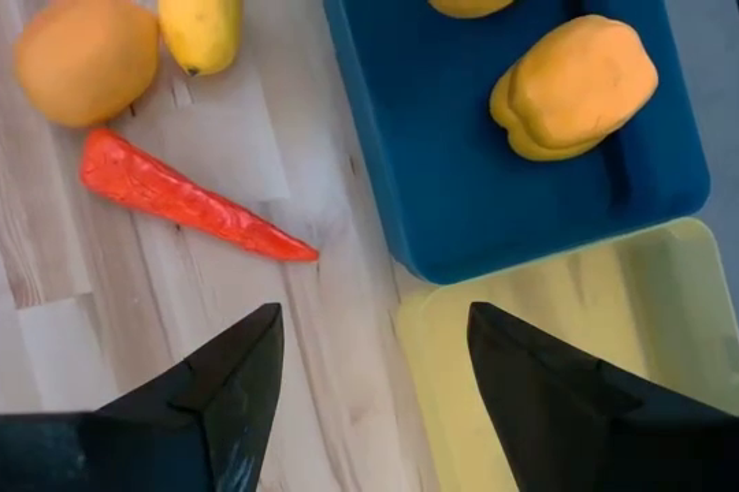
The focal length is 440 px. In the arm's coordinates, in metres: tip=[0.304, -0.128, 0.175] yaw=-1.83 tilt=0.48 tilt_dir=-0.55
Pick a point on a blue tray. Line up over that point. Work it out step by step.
Blue tray: pixel (483, 211)
Going straight down, the gripper lands at: (312, 305)
Error right in the picture ≈ 0.117 m
Error up in the picture ≈ 0.064 m
Picture right, in the arm's axes = (cos(yaw), sin(yaw)) = (cos(-1.83), sin(-1.83)) = (-0.256, -0.967)
Picture up, in the arm's axes = (-sin(yaw), cos(yaw)) = (0.967, -0.256)
Move = error right × picture right + error up × picture up = 0.117 × (-0.256, -0.967) + 0.064 × (0.967, -0.256) = (0.032, -0.130) m
Target = tip + move = (0.304, -0.128) + (0.032, -0.130) = (0.336, -0.258) m
Length of the move = √(0.032² + (-0.130)²) = 0.134 m
Already lined up (within 0.02 m)? 0.134 ≥ 0.02, so no
